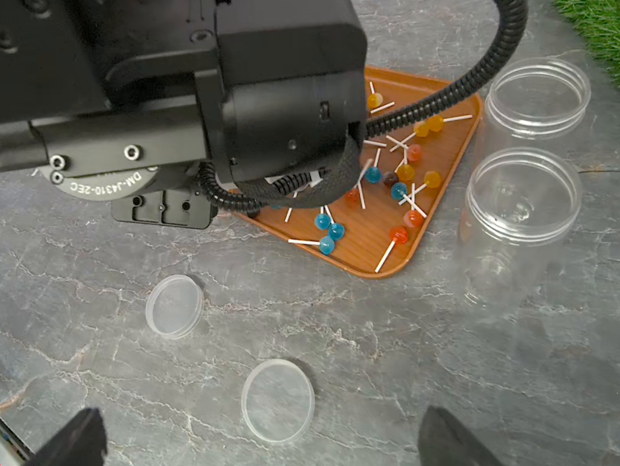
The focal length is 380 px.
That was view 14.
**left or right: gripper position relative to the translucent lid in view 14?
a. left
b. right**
b.

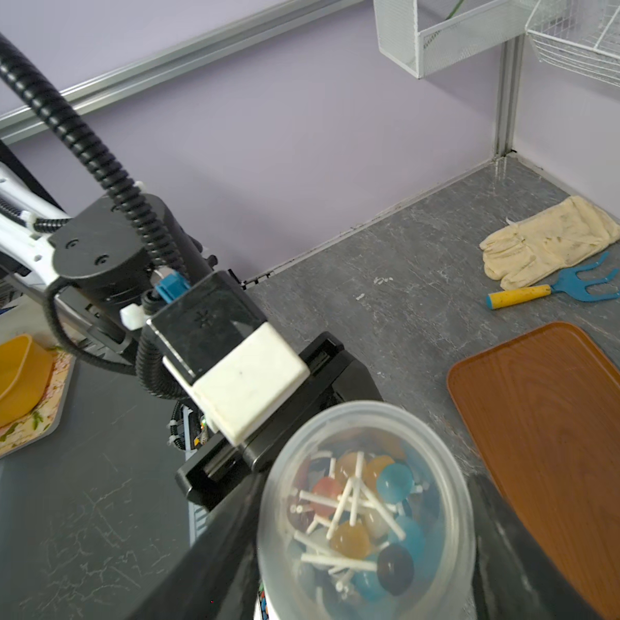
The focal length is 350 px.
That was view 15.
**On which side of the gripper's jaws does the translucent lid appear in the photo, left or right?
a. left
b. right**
b.

